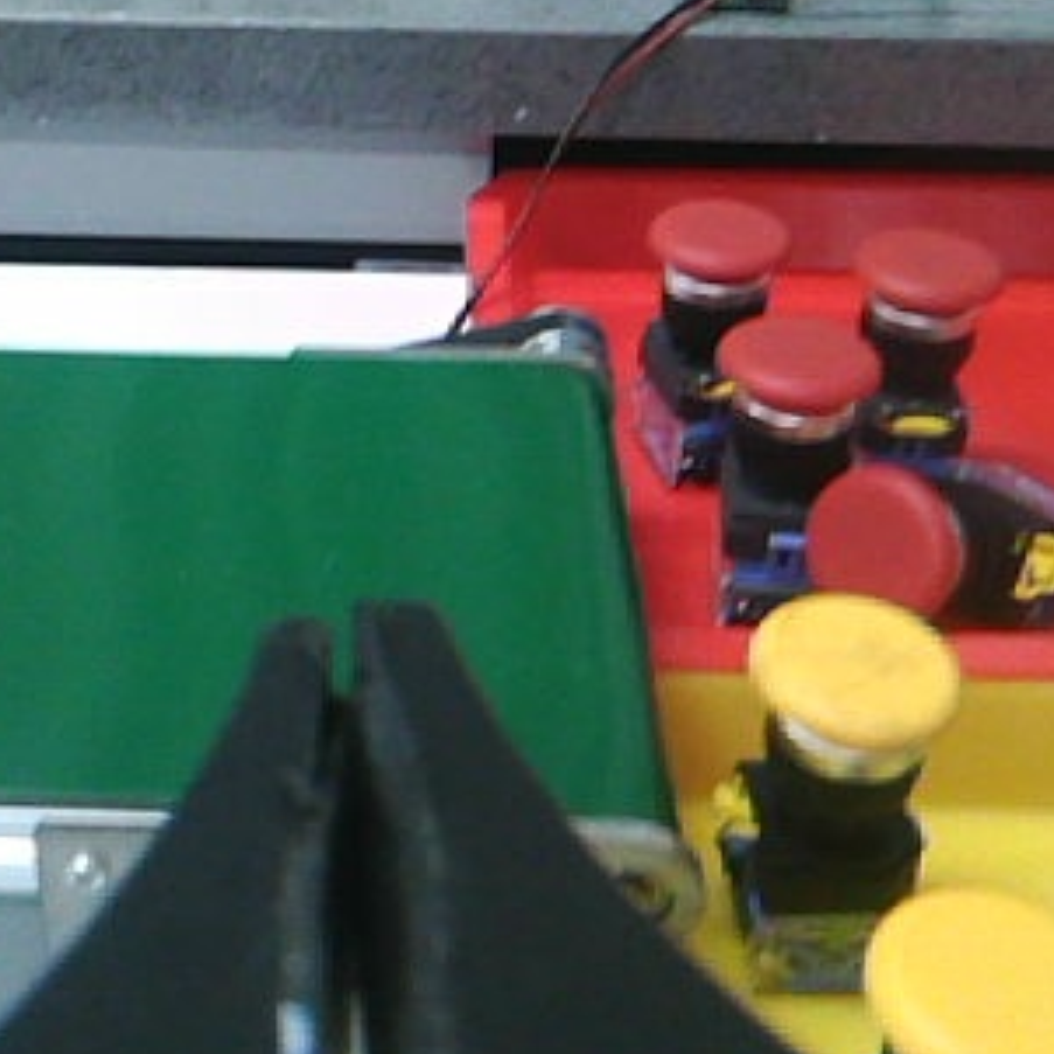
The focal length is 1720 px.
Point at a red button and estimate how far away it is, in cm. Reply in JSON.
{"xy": [884, 530], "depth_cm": 39.9}
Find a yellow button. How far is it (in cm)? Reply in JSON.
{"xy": [1010, 1020], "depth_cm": 25.2}
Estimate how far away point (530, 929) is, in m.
0.077
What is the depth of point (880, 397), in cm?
46.4
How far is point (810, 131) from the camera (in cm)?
56.8
